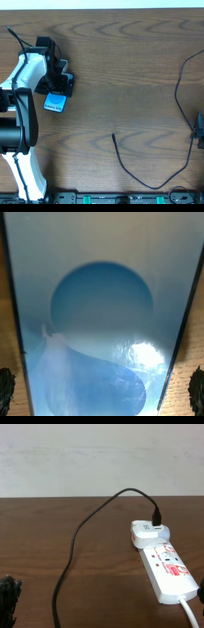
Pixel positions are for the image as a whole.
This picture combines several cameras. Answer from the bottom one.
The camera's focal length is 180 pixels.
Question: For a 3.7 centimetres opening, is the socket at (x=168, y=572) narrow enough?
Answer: Nope.

